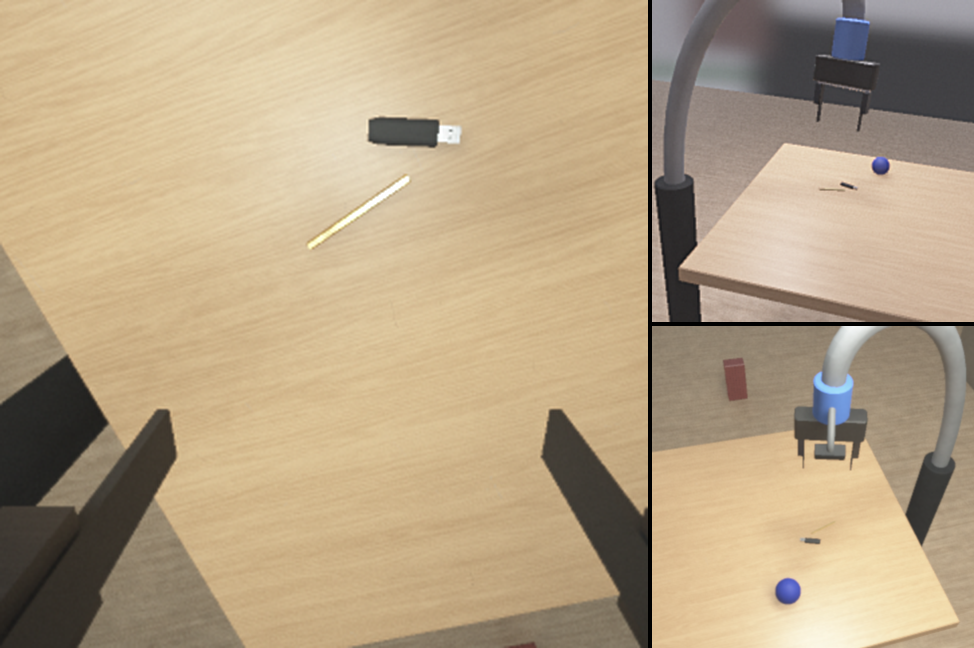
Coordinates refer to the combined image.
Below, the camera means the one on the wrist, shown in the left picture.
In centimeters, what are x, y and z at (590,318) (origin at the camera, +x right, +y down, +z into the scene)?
(17.3, -0.3, 30.6)

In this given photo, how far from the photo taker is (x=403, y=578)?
39.7cm

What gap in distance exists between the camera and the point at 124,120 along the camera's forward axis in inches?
11.36

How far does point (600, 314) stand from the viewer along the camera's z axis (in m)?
0.304

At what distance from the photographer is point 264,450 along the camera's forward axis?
360mm

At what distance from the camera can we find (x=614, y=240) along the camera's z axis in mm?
288

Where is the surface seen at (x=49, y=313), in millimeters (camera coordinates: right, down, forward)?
(-179, -6, 334)

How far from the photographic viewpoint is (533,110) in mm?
268

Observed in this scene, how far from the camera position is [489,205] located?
28.7 cm

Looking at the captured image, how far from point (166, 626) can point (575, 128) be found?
5.573 ft

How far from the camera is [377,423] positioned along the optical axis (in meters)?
0.345

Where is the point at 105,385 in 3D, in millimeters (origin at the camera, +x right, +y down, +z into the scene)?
(-151, 44, 351)

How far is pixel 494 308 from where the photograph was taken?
0.309 meters
